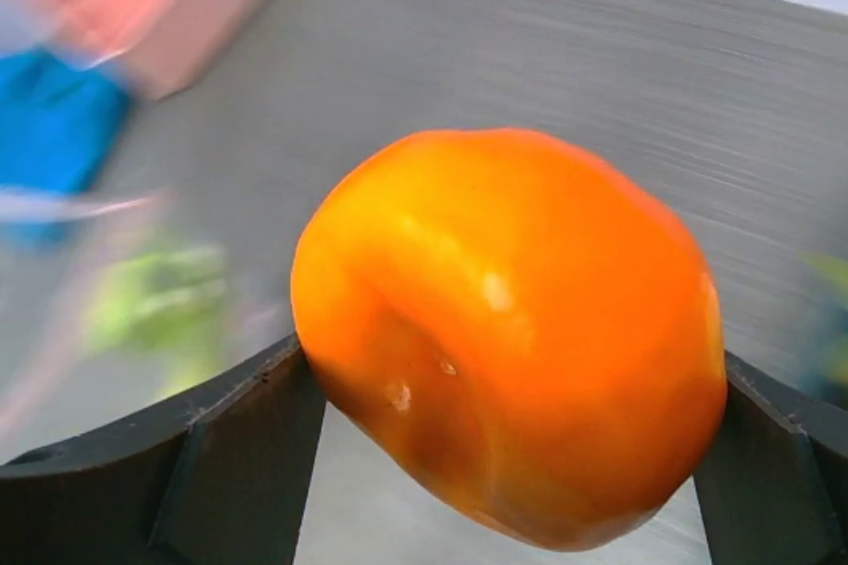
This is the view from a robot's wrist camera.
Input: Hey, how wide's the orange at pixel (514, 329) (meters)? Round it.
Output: Looks like 0.08 meters.
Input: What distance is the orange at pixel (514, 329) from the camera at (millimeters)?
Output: That's 89 millimeters.
